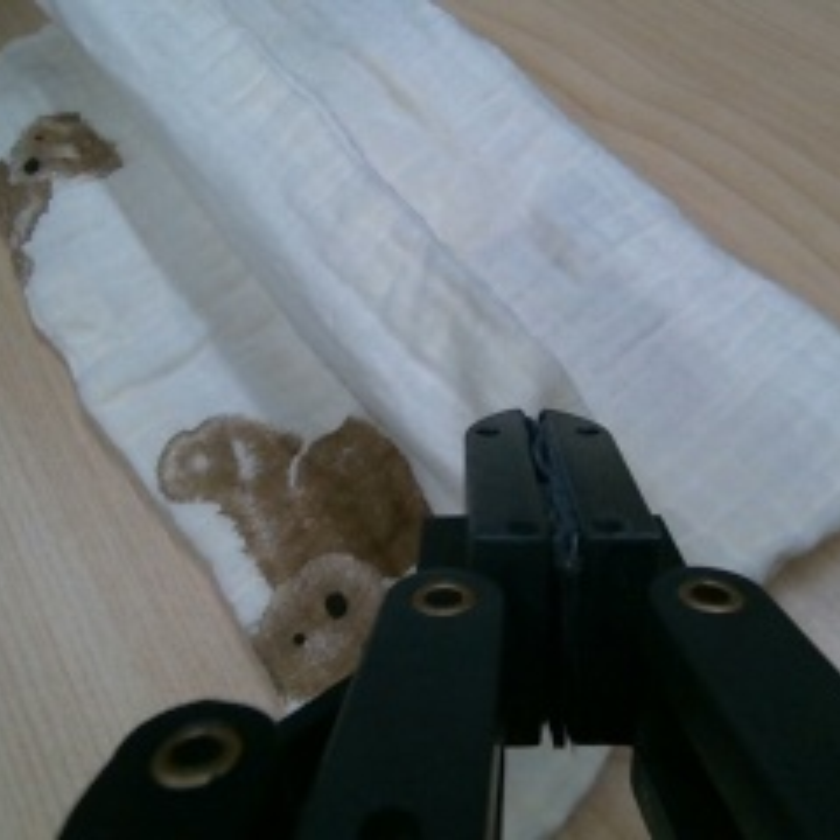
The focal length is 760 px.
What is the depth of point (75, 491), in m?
0.166
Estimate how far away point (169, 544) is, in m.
0.158
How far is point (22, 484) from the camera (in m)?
0.168
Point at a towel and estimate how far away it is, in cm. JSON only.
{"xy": [341, 257], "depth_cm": 15.9}
